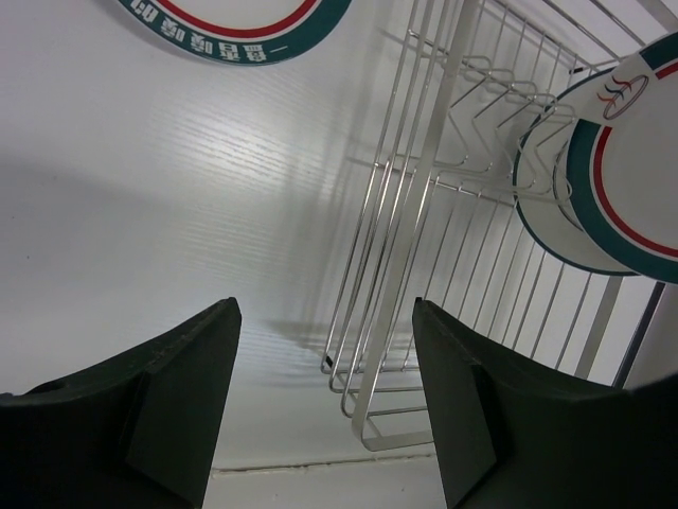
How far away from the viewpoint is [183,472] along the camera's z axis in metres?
0.096

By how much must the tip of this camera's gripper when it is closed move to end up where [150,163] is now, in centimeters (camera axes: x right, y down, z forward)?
(-12.4, -8.1, 13.2)

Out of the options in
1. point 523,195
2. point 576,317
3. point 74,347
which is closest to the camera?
point 74,347

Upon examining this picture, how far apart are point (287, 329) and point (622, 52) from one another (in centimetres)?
52.7

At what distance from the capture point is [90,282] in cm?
28.2

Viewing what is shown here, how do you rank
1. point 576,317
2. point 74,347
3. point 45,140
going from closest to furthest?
point 45,140
point 74,347
point 576,317

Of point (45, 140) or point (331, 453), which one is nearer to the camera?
point (45, 140)

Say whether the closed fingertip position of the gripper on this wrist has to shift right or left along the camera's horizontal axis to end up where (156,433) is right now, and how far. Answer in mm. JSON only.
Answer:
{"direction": "left", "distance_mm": 31}

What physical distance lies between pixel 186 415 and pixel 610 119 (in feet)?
1.381

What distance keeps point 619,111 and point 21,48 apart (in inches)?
17.64

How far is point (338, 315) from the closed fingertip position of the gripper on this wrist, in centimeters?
25.0

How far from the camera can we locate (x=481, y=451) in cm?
7.8

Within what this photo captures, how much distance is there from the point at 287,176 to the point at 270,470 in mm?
281

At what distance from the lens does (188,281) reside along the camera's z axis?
0.315 m

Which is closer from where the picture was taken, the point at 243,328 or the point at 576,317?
the point at 243,328

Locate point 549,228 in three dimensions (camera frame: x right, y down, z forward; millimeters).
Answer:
(211, -27, 422)

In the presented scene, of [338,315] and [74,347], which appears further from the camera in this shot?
[338,315]

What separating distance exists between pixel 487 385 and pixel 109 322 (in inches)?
11.59

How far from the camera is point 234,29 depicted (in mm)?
281

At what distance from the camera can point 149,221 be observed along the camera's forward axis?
291mm

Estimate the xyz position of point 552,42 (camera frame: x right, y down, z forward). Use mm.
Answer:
(226, -229, 444)

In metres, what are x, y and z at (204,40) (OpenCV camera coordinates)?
(-0.090, -0.139, 0.268)

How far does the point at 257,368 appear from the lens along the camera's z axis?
36.7cm

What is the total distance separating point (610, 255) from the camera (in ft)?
1.214

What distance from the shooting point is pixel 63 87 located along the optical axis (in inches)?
9.74

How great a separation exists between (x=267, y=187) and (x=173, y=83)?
9.6cm

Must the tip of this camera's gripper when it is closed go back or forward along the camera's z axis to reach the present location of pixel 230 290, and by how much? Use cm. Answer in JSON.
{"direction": "forward", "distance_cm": 18.4}
